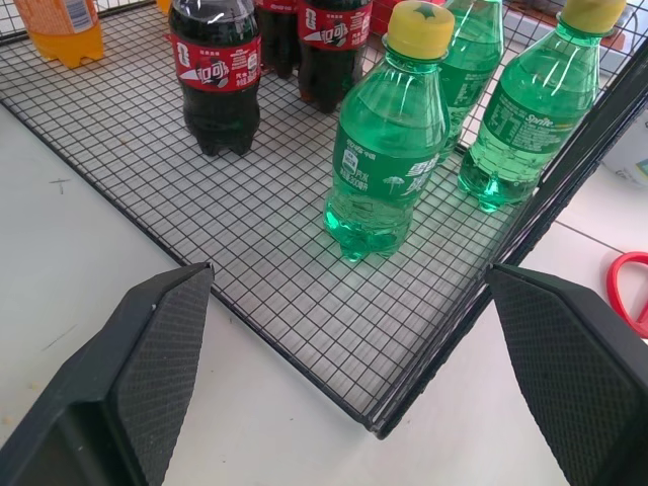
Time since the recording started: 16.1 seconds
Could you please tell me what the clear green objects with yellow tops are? Green plastic soda bottles
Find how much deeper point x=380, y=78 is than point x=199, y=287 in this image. Roughly 110 mm
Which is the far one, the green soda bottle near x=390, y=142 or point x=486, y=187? Point x=486, y=187
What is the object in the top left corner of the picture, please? A bottle of orange drink
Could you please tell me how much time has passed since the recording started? 16.1 seconds have passed since the recording started.
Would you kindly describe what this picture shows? A gripper's two dark fingers are in front of a black wire mesh rack holding bottles of green, dark and orange soft drinks on a white surface.
